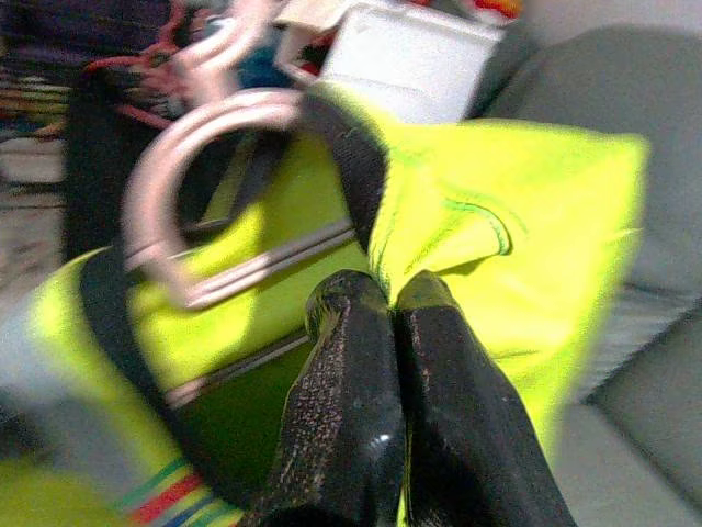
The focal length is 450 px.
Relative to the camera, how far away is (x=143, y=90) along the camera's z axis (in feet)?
2.083

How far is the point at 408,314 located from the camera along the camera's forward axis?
0.074 metres

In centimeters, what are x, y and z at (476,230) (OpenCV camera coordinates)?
(3.1, -0.8, 10.9)

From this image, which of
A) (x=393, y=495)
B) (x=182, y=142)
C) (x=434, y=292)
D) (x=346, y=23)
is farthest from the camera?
(x=346, y=23)

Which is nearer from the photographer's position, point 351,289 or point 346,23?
point 351,289

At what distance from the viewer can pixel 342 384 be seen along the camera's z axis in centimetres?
6.1

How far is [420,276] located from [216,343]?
2.87 inches

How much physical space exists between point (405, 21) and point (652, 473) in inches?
34.30

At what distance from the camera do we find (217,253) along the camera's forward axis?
132 millimetres

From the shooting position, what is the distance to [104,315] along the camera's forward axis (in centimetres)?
11.2

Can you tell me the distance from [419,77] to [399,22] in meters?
0.119

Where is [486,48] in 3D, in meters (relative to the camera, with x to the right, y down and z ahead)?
(0.302, -0.463, 0.963)

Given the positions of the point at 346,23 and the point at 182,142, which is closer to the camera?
the point at 182,142

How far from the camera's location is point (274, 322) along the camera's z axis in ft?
0.441

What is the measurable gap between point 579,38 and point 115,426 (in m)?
1.067

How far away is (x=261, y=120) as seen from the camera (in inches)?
4.88

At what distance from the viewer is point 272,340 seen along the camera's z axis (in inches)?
5.27

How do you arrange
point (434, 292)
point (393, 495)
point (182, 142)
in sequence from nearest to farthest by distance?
point (393, 495) → point (434, 292) → point (182, 142)

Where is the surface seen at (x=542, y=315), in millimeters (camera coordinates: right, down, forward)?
(55, 15, 124)

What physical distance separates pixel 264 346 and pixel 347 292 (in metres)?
0.063

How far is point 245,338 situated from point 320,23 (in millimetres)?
853

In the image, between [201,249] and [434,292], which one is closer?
[434,292]

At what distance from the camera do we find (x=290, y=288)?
0.137 meters
